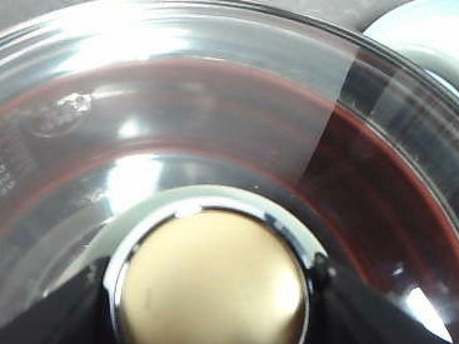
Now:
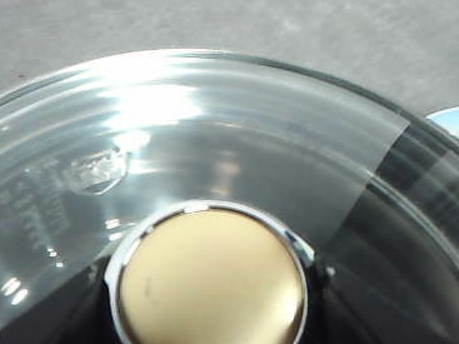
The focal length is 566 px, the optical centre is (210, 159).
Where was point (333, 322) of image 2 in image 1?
on the gripper
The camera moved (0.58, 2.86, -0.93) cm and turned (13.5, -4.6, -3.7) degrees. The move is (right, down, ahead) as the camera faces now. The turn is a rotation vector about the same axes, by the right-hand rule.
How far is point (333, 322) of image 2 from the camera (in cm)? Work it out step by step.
Same point in image 1: it moves with the camera, so can't triangulate
Estimated depth: about 11.6 cm
